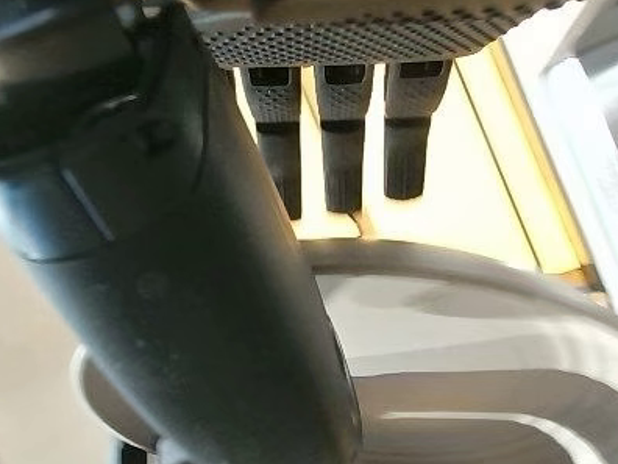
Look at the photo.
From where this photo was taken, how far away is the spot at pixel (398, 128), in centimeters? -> Roughly 15.1 centimeters from the viewpoint.
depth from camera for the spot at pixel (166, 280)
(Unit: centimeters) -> It's roughly 6.0 centimeters from the lens.
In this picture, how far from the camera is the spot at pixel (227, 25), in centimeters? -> Somewhere near 7.8 centimeters.
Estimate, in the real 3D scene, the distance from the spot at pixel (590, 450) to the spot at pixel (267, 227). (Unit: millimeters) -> Roughly 216 millimeters in a straight line.
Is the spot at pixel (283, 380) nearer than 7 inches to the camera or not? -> Yes
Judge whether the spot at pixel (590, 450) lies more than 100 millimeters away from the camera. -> Yes
